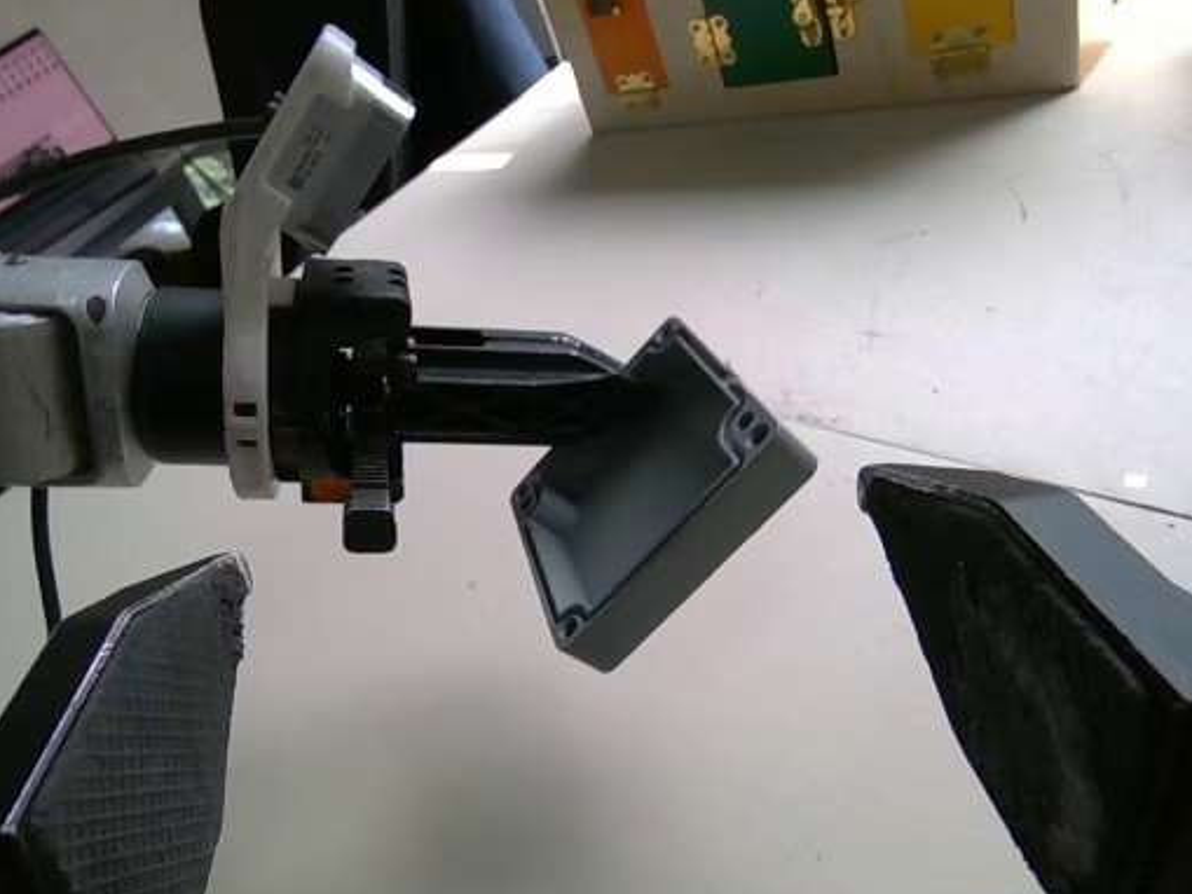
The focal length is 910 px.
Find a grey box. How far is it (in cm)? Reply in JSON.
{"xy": [633, 511], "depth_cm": 21.2}
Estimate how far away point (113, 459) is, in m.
0.222
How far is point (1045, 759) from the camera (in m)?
0.072
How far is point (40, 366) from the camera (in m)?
0.206
